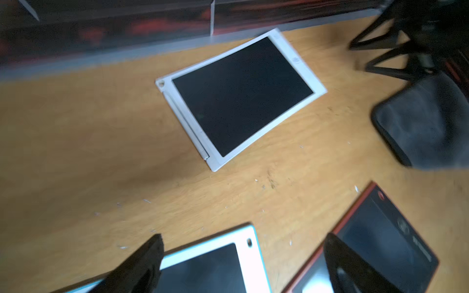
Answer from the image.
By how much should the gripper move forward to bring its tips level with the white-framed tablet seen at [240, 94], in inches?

8.6 inches.

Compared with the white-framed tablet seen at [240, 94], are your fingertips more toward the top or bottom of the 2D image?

Bottom.

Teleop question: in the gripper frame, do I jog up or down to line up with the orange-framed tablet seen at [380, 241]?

Down.

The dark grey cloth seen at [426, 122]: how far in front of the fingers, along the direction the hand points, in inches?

9.0 inches.

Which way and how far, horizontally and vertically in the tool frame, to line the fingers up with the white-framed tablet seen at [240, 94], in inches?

0.1 inches right, 1.6 inches up.

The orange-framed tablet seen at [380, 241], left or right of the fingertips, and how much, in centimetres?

20.8 centimetres right.

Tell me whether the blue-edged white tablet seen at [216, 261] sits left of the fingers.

Yes.

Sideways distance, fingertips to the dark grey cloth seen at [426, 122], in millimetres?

345 millimetres right.

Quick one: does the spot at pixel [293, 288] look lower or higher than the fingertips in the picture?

Lower.

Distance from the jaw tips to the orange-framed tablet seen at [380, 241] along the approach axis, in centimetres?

9.6 centimetres.

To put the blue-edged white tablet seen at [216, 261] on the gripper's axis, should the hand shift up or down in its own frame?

Down.

